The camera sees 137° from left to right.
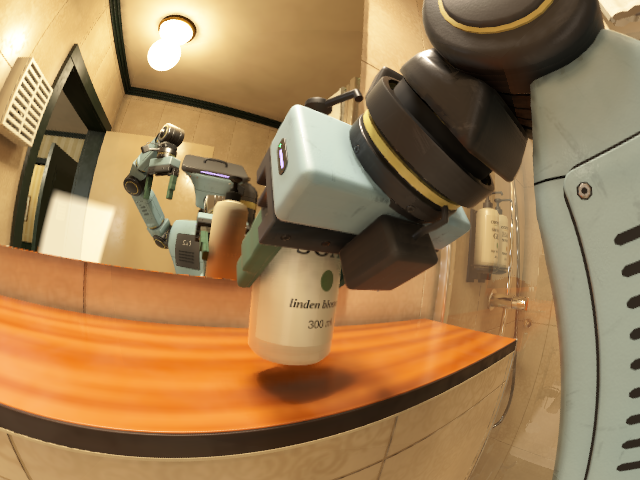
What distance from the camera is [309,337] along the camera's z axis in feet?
0.564

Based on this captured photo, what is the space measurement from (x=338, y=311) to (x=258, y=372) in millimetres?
230

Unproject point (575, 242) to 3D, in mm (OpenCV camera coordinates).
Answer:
(58, 1, 41)

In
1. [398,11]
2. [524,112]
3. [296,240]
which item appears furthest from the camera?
[398,11]

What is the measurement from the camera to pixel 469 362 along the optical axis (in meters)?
0.267

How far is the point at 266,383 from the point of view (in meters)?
0.196

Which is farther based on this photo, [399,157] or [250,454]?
[250,454]

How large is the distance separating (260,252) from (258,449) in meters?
0.127

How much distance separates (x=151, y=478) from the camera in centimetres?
9.4

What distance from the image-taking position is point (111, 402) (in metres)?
0.110

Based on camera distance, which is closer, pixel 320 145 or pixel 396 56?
pixel 320 145

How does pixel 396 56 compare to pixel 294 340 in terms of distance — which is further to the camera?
pixel 396 56

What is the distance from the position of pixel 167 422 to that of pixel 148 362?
89 millimetres

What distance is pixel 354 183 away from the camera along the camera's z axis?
3.72 inches

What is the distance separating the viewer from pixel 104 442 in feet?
0.270

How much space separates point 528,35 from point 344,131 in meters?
0.085

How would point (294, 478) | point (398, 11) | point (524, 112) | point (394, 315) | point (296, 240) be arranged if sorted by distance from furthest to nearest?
point (398, 11) > point (394, 315) > point (294, 478) > point (296, 240) > point (524, 112)

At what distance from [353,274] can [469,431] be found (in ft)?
1.274

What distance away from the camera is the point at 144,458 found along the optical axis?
93 mm

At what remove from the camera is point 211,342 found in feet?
0.877

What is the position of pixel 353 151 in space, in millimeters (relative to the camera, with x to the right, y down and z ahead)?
(14, -37, 107)

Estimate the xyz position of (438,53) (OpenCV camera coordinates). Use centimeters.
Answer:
(4.3, -6.8, 7.5)

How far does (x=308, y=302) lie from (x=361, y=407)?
0.094 meters
